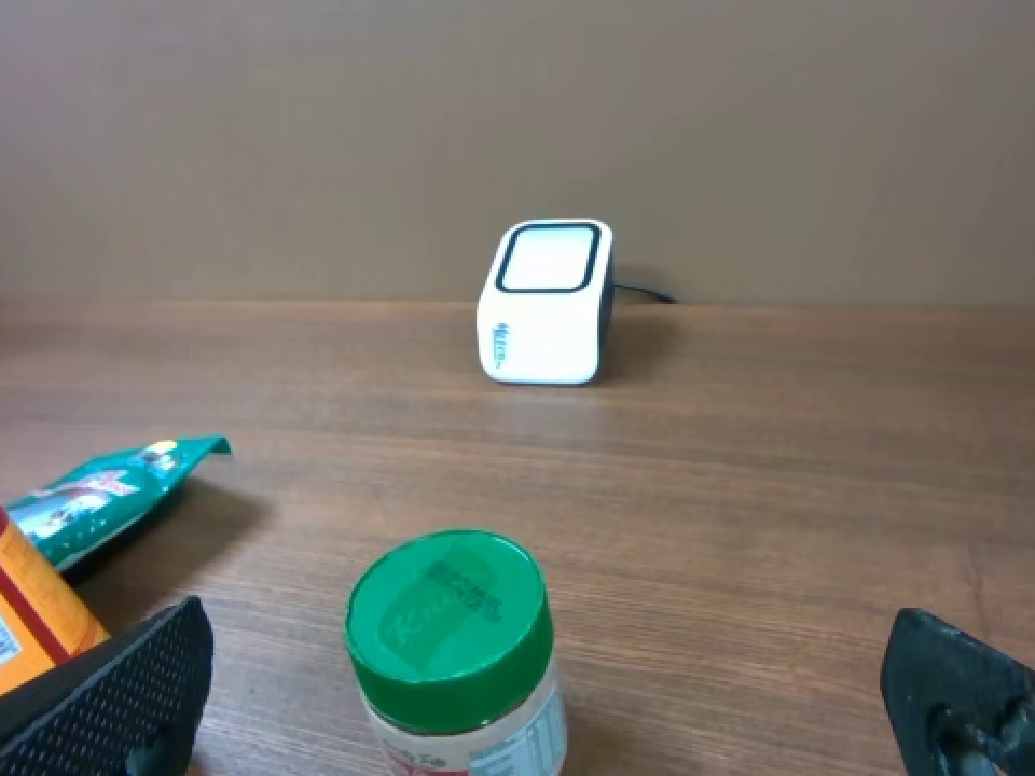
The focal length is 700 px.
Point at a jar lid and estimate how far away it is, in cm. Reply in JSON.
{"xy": [447, 626], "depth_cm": 21.4}
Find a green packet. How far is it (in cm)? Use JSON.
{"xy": [91, 505], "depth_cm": 36.3}
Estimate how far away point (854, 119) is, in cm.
52.1
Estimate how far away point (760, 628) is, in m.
0.308
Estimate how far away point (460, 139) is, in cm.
60.9
